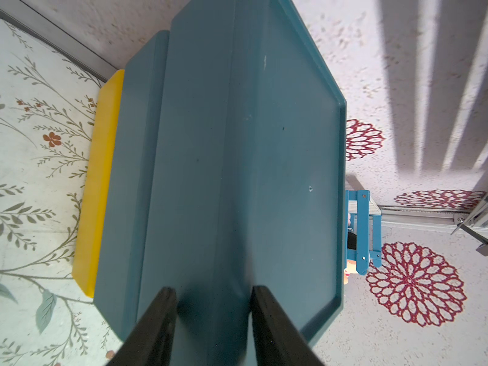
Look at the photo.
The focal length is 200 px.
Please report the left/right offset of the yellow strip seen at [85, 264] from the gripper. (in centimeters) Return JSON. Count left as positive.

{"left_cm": 11.9}

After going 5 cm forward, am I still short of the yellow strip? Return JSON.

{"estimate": true}

